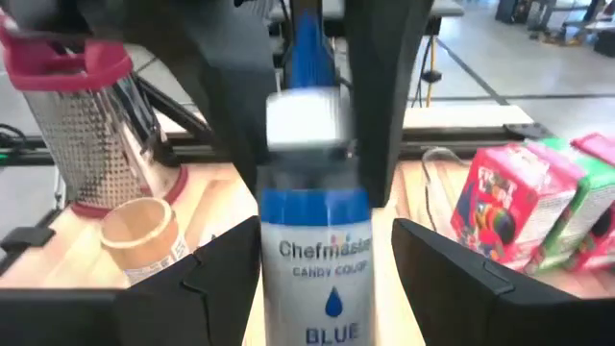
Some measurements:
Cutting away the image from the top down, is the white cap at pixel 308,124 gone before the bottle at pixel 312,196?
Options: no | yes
yes
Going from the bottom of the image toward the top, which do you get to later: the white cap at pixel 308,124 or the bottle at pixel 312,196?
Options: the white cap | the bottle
the white cap
